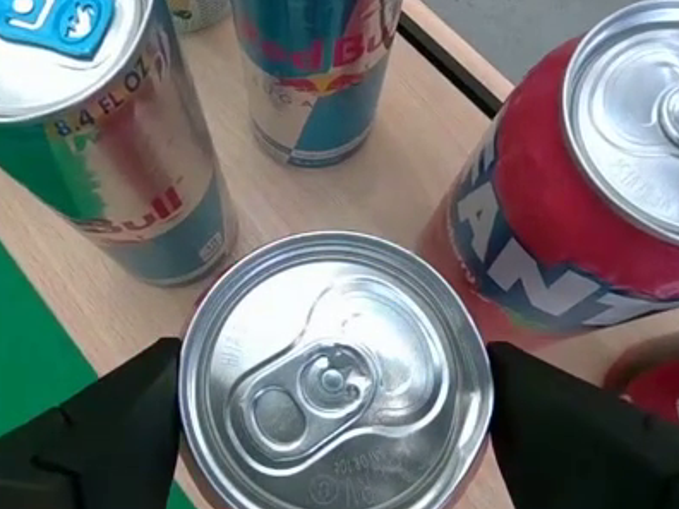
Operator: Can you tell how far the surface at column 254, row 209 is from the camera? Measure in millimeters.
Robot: The surface at column 254, row 209 appears at a camera distance of 231mm.
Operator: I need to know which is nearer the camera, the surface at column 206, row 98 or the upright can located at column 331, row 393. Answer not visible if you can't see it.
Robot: Between the surface at column 206, row 98 and the upright can located at column 331, row 393, the one that comes first in depth is the upright can located at column 331, row 393.
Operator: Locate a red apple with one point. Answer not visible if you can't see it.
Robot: not visible
